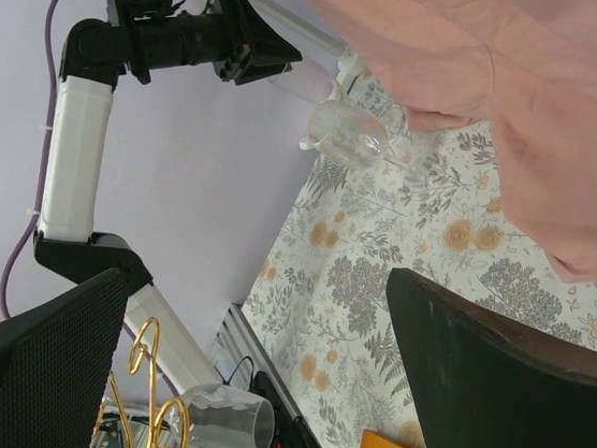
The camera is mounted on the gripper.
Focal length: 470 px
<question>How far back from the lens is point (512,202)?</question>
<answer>46.2 cm.</answer>
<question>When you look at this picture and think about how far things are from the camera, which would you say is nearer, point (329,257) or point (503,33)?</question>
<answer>Point (503,33).</answer>
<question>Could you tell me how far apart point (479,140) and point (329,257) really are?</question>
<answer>29.0 cm.</answer>
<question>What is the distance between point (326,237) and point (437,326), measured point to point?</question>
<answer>66.5 cm.</answer>
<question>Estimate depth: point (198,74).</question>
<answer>78.4 cm.</answer>
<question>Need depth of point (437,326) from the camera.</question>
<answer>11.2 cm.</answer>
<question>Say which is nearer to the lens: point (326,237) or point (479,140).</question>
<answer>Point (479,140).</answer>
